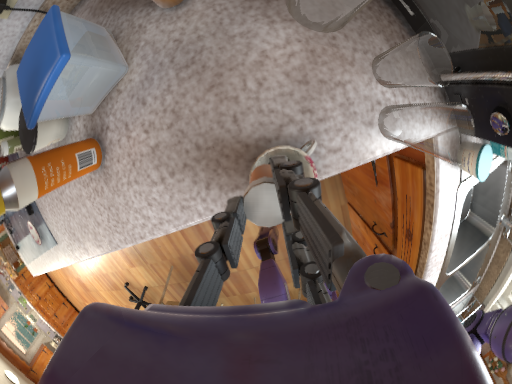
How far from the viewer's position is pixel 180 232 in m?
1.44

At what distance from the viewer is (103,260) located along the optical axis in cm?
167.6

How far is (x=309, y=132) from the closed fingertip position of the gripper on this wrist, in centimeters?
17.9

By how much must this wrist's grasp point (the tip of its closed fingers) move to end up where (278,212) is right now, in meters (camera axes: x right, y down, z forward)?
(0.015, 0.000, 0.012)

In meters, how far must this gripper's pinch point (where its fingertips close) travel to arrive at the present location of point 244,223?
0.01

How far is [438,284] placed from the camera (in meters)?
0.41

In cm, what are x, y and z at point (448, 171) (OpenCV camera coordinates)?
(42.4, -4.5, 27.4)

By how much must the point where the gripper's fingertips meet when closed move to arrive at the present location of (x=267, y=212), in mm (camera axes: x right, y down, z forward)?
(6, 0, 12)

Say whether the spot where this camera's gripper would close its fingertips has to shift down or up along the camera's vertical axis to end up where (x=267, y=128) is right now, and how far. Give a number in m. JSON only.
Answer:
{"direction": "up", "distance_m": 0.109}

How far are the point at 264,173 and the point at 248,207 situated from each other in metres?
0.04

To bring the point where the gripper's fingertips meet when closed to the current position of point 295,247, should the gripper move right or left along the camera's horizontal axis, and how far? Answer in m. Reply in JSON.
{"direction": "right", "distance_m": 0.023}

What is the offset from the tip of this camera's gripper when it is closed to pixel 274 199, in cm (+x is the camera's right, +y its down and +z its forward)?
(1.1, -1.1, 0.8)

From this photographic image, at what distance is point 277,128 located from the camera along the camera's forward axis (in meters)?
0.27

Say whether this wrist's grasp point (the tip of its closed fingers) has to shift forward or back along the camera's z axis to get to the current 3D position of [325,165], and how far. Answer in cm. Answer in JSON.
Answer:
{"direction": "forward", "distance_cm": 14.2}

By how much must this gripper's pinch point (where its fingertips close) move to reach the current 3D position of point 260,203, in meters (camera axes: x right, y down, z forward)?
(0.000, -0.008, 0.009)

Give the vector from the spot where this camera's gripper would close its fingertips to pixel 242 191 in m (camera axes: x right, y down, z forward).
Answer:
(-0.025, -0.018, 0.163)

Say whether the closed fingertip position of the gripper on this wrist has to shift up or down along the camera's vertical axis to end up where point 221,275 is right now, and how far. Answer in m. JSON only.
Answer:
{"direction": "down", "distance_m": 0.029}

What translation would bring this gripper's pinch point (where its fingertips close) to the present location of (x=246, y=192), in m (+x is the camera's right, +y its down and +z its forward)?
(-0.011, -0.016, 0.007)

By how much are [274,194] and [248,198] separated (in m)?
0.02
